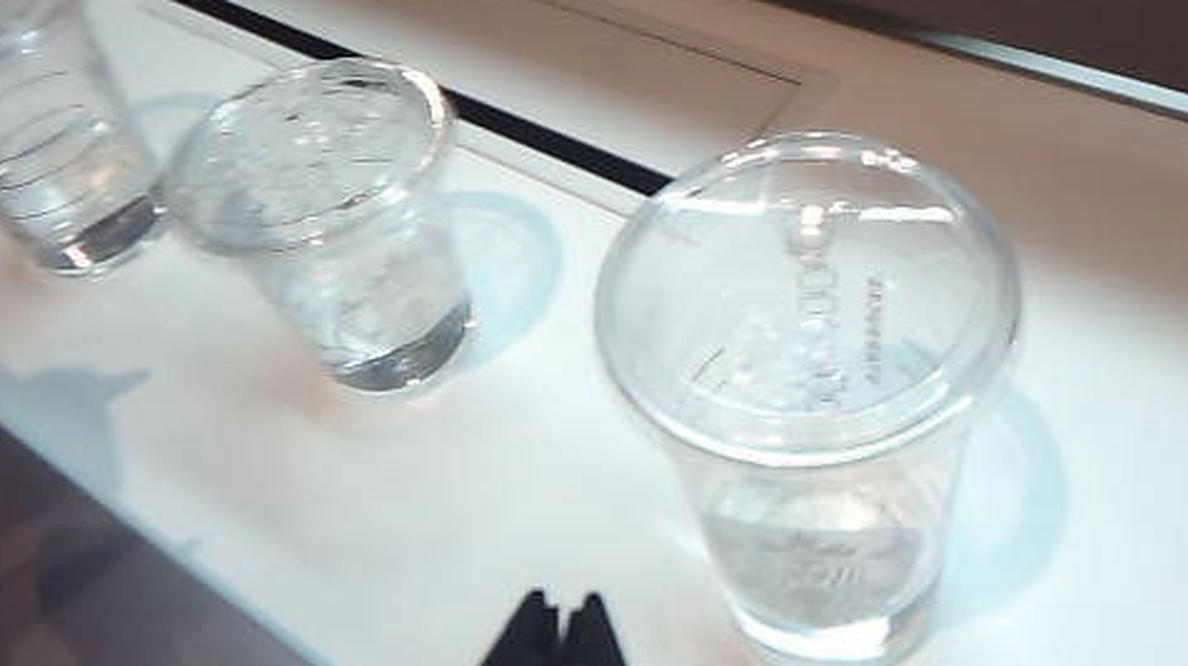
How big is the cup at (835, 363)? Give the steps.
Actual size ≈ 12.2 cm
Opposite edges: (728, 155), (939, 565)
Size in the image = √((939 − 728)² + (565 − 155)²) = 461 px
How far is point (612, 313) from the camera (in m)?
0.26
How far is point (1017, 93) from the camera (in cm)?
50.7
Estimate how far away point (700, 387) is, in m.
0.24
